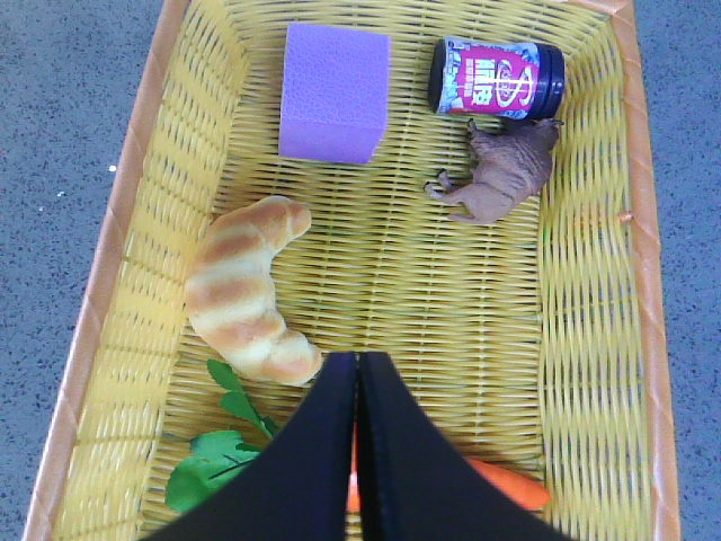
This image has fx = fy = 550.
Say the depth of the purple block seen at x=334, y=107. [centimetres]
31.4cm
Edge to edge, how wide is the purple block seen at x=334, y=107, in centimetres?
5.9cm
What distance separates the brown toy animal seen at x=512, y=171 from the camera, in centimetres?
34.6cm
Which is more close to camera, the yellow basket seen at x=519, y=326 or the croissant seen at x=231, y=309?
The croissant
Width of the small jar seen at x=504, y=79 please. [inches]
1.7in
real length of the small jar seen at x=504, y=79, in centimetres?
8.4cm
